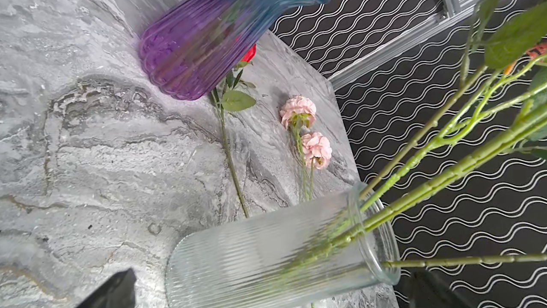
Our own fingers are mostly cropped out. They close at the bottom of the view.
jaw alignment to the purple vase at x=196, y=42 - left: 8.1cm, up: 1.9cm
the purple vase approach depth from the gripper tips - 26.1cm
